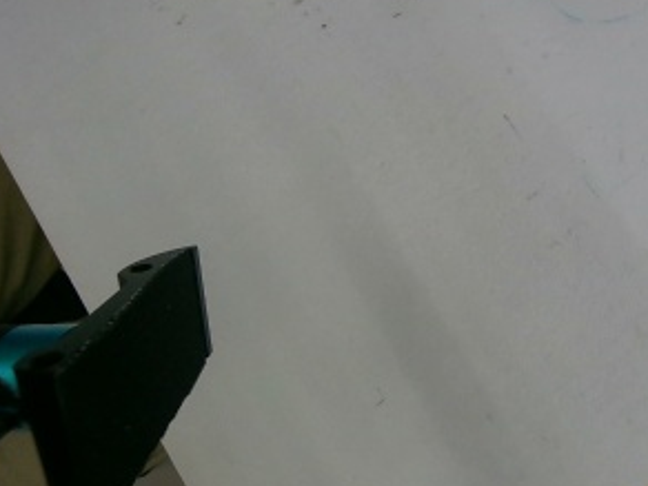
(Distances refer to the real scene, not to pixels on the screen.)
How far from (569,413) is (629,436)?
30mm

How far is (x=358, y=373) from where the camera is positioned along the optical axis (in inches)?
9.44

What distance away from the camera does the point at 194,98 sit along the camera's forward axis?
27.4cm

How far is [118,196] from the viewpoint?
271 mm

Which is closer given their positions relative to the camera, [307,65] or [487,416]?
[487,416]

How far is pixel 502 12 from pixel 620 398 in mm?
214

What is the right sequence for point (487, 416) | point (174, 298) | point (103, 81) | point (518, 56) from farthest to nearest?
point (103, 81), point (518, 56), point (487, 416), point (174, 298)

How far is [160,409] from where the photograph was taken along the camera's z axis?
85 millimetres

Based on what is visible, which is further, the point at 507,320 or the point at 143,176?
the point at 143,176

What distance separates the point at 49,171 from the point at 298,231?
141mm

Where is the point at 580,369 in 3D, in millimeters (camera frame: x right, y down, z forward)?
(126, 63, 225)

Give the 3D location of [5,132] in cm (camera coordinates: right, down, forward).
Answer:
(-17.4, -6.2, 28.6)

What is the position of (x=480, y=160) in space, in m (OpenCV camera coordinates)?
(0.083, -0.043, 0.247)

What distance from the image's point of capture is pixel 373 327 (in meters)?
0.242

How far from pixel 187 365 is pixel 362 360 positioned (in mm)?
156

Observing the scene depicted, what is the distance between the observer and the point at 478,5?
0.853 ft

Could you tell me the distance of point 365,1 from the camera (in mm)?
269

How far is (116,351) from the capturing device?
0.242 ft

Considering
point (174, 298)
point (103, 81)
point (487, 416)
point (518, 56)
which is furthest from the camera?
point (103, 81)

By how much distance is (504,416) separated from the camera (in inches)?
8.93

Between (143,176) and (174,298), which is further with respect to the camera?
(143,176)

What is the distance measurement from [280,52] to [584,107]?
0.557 ft

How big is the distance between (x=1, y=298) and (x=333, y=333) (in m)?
0.369
